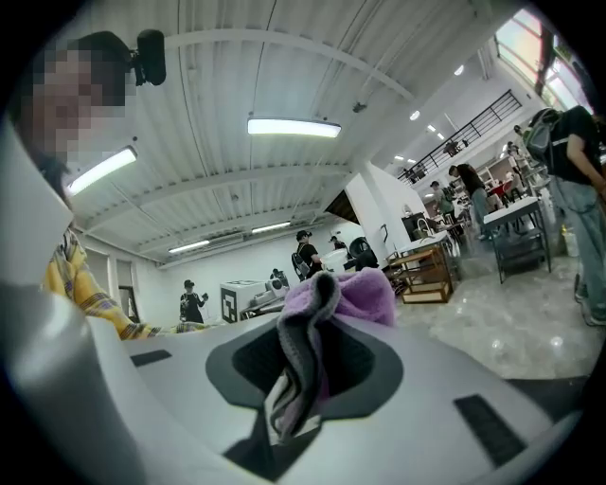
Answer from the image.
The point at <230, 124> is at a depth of 1.3 m.
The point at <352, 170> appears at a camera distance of 2.8 m.
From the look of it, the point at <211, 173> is 1.9 m from the camera.
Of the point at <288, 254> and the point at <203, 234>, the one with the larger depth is the point at <288, 254>.
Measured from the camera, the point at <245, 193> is 2.8 m away.
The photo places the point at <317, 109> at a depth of 1.5 m.
